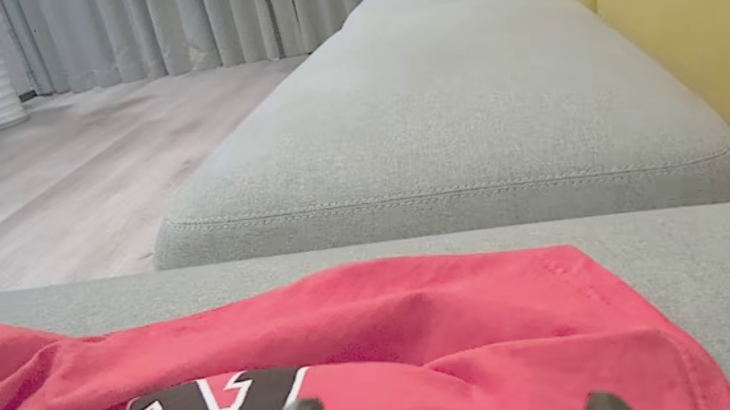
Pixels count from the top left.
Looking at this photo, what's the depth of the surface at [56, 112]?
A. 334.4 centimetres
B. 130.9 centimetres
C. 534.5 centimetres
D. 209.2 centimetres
A. 334.4 centimetres
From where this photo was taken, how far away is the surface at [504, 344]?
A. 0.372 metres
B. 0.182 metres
B. 0.182 metres
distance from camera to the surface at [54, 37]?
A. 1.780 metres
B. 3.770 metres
B. 3.770 metres
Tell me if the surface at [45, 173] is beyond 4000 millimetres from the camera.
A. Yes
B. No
B. No
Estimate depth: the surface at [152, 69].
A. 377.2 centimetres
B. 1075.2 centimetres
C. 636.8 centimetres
A. 377.2 centimetres
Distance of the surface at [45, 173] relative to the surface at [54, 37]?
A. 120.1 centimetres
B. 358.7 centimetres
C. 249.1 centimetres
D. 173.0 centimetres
D. 173.0 centimetres
